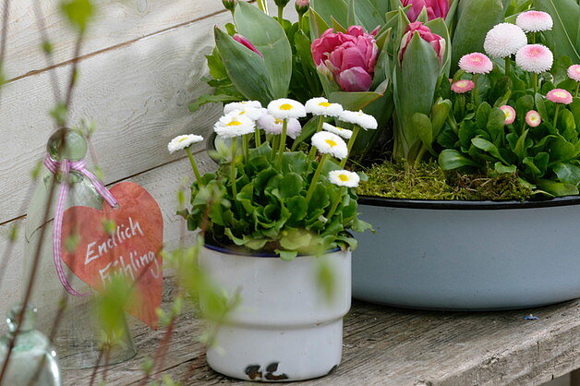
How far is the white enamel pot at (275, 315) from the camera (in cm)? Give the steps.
Edge pixels: (200, 262), (351, 262)
Real size ≈ 15.3 cm
Size in the image = 351 - 200 = 151 px
Focal length ≈ 3230 px
Distance from the camera = focal length * real size / size in the image = 3230 * 15.3 / 151 = 327.3 cm
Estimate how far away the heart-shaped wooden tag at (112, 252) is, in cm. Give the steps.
Edge pixels: (134, 182), (135, 317)
Real size ≈ 14.1 cm
Size in the image = sqrt((135 - 134)^2 + (317 - 182)^2) = 135 px
Distance from the camera = focal length * real size / size in the image = 3230 * 14.1 / 135 = 337.4 cm
